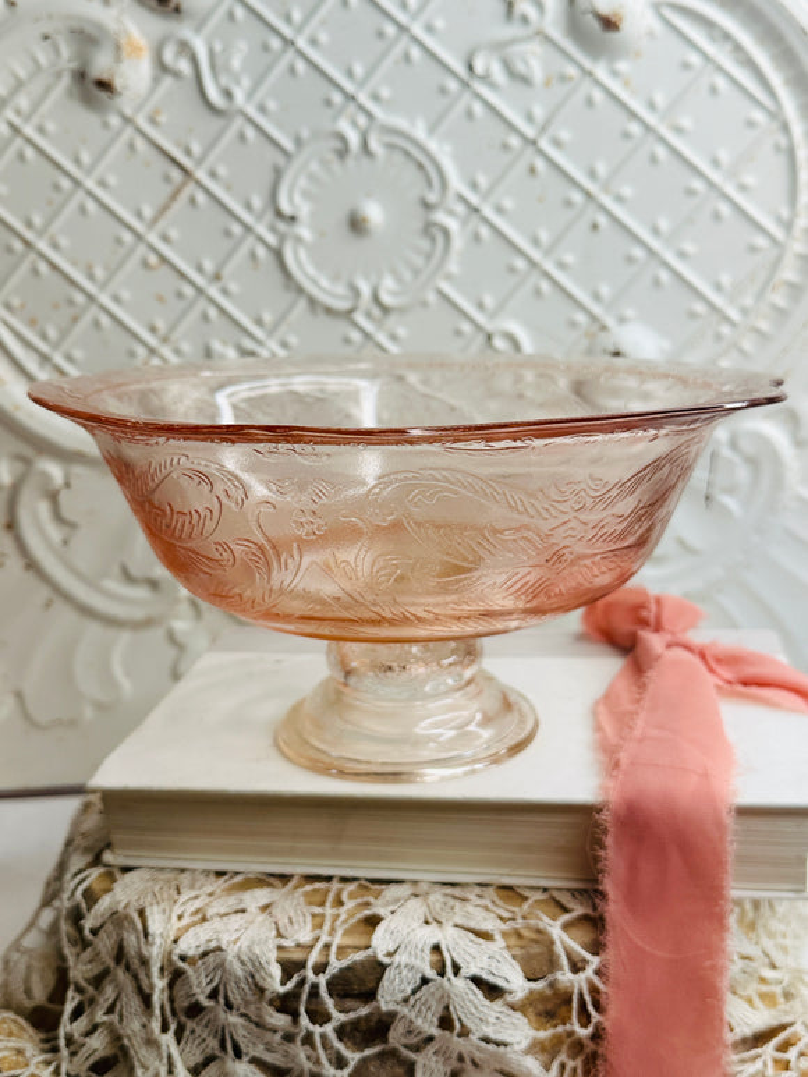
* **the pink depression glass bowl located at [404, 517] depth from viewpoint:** 48.4 centimetres.
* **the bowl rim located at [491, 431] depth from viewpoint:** 44.4 centimetres.
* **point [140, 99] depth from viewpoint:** 67.1 centimetres.
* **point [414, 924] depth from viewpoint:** 49.8 centimetres.
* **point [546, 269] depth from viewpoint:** 68.3 centimetres.
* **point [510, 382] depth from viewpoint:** 64.4 centimetres.
